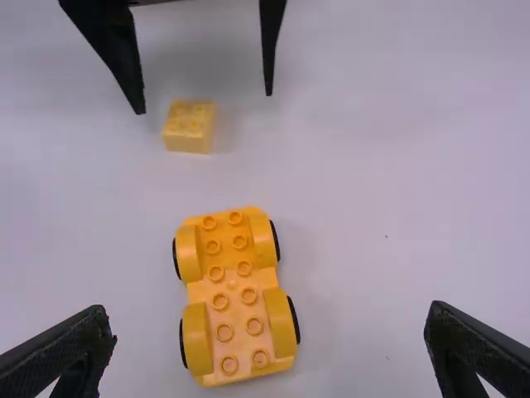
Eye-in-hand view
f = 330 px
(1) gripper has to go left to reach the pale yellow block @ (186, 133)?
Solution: yes
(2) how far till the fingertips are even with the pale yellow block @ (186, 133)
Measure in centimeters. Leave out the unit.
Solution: 16.2
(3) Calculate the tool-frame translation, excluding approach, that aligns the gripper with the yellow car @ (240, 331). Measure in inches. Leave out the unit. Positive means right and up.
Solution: -0.5, -2.3
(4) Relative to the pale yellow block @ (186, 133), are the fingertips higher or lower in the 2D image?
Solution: lower
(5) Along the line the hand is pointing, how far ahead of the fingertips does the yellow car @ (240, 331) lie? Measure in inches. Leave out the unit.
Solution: 2.0
